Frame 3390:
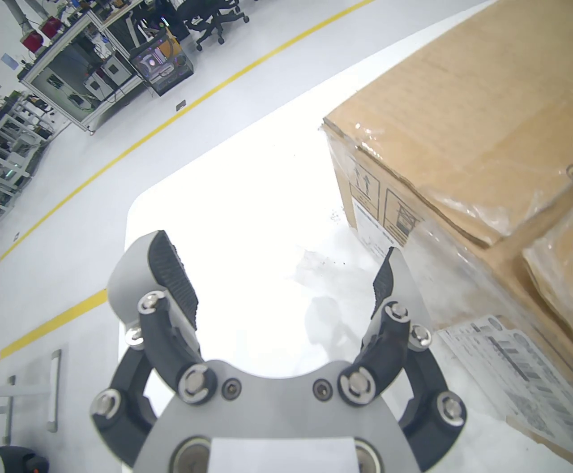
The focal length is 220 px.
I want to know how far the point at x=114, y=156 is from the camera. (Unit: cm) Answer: That's 211.0 cm.
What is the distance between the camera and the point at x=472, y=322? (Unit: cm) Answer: Around 11.7 cm.
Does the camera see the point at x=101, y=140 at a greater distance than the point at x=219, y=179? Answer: Yes.
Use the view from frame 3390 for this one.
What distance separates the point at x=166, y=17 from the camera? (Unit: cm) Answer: About 265.6 cm.
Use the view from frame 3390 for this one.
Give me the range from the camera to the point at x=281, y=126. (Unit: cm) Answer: Its depth is about 39.8 cm.
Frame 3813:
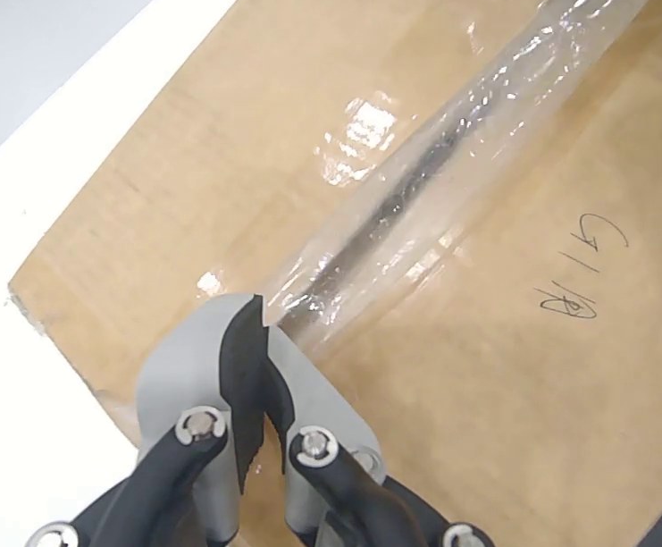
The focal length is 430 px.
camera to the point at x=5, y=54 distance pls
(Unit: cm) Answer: The depth is 134.1 cm.
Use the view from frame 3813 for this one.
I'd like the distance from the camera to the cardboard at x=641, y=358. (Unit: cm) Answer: About 14.1 cm from the camera.
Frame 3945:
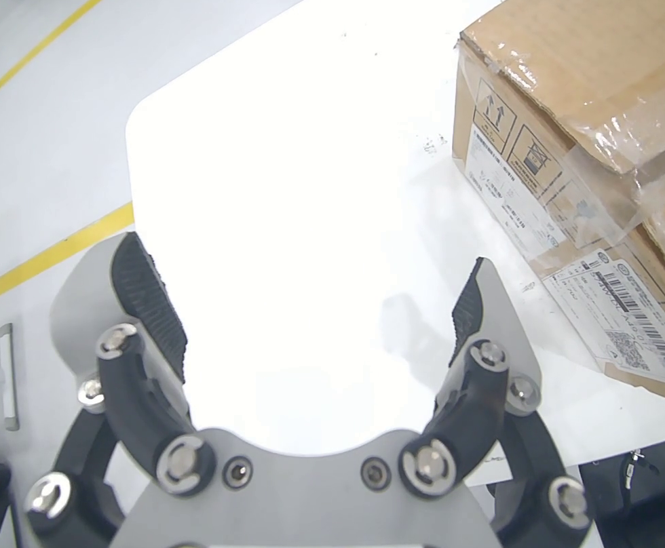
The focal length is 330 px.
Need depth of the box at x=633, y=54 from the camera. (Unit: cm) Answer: Depth: 14.5 cm.
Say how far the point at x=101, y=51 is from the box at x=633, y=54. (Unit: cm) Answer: Estimated: 215.8 cm.
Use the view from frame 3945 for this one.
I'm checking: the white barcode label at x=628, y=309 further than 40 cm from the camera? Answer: No.
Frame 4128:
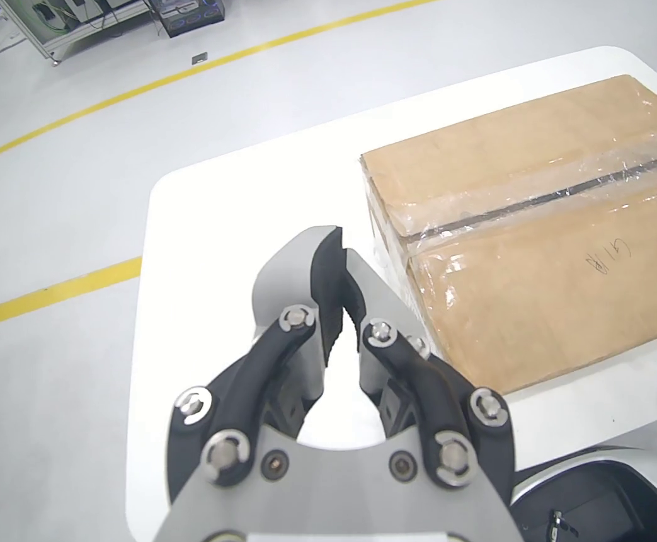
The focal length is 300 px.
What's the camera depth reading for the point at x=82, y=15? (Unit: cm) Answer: Looks like 227.7 cm.
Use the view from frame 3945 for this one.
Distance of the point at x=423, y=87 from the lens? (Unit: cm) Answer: It's about 34.6 cm away.
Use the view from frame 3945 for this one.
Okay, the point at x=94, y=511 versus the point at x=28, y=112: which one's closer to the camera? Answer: The point at x=94, y=511 is nearer.
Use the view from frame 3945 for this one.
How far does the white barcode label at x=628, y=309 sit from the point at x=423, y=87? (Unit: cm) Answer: The distance is about 28.4 cm.
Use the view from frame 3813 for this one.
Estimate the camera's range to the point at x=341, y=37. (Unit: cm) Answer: Approximately 18.6 cm.
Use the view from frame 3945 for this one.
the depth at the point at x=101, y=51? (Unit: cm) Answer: 145.7 cm, roughly.
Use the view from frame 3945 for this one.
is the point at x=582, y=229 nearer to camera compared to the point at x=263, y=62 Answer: Yes.
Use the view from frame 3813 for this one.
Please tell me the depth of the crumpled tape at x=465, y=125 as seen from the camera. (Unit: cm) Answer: The camera is 16.5 cm from the crumpled tape at x=465, y=125.
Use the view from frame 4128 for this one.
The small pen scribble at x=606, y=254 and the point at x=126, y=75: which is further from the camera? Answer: My answer is the point at x=126, y=75.
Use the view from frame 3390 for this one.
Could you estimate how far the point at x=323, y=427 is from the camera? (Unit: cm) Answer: It's 5.1 cm away.
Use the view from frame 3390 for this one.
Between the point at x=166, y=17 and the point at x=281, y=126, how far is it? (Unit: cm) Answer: 390.9 cm
